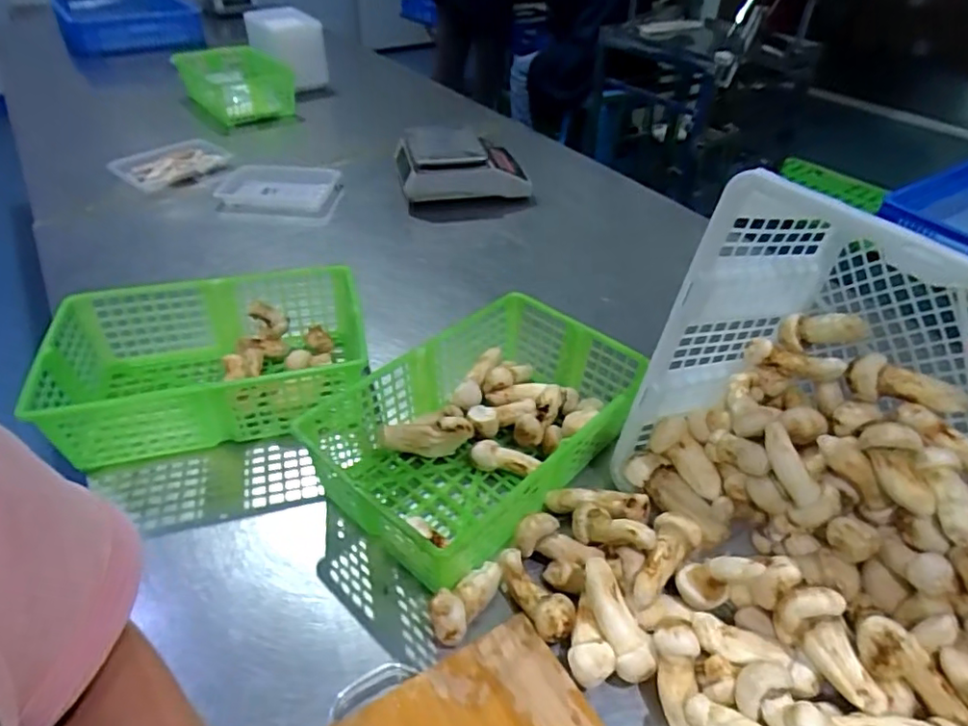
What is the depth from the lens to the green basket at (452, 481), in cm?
66.1
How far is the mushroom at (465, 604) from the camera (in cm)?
53.1
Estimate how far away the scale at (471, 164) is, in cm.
121.2
